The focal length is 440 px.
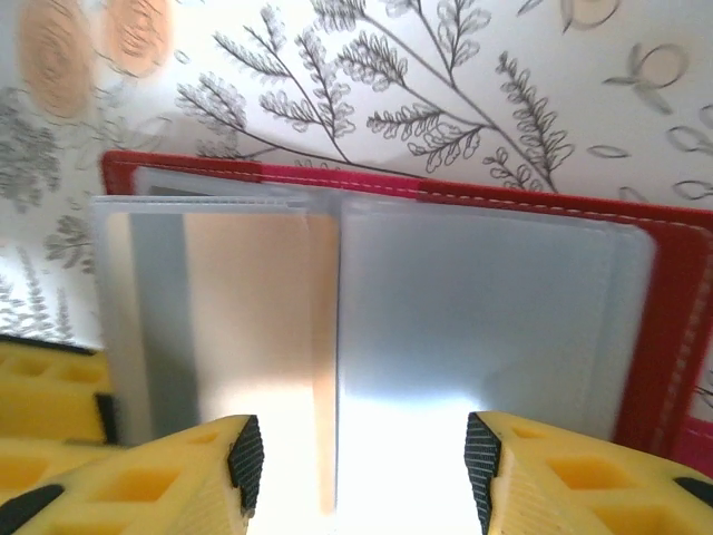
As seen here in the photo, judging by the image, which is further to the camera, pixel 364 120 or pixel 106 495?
pixel 364 120

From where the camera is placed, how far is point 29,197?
0.171 meters

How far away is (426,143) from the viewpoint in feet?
0.319

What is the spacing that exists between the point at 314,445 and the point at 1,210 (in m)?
0.168

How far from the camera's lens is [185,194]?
0.120 metres

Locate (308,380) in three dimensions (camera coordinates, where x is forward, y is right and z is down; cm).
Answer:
(11.4, -1.4, 3.0)

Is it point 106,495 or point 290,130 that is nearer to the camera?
point 106,495

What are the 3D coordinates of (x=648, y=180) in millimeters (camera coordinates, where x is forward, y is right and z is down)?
(81, 54, -16)

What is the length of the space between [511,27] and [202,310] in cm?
9.5

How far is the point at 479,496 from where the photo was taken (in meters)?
0.087

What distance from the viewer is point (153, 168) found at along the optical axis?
130 mm

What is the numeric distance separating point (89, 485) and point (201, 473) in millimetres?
15

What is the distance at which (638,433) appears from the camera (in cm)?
8.8

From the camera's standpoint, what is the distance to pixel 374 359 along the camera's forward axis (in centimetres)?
10.7

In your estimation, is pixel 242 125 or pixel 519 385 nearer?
pixel 519 385

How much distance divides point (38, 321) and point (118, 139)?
10.4cm

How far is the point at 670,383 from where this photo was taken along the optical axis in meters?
0.083

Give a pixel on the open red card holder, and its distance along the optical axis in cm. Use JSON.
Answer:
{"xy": [668, 290], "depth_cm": 8.0}
